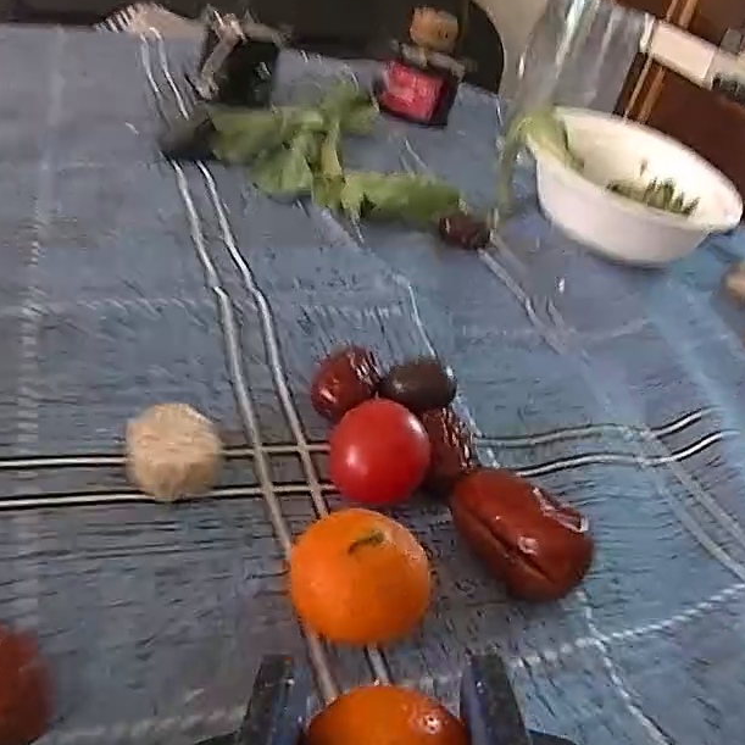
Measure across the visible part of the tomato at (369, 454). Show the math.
Physical size ~ 3.0 cm
Endpoints: (328, 454), (429, 454)
Size in the image = 429 - 328 = 101 px
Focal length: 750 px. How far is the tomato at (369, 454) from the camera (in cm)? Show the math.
Distance from the camera = focal length * physical size / size in the image = 750 * 3.0 / 101 = 22.3 cm
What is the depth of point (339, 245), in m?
0.34
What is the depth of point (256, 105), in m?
0.47
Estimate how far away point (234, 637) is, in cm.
18.0
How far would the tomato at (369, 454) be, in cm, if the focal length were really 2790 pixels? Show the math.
Distance from the camera = focal length * physical size / size in the image = 2790 * 3.0 / 101 = 82.9 cm
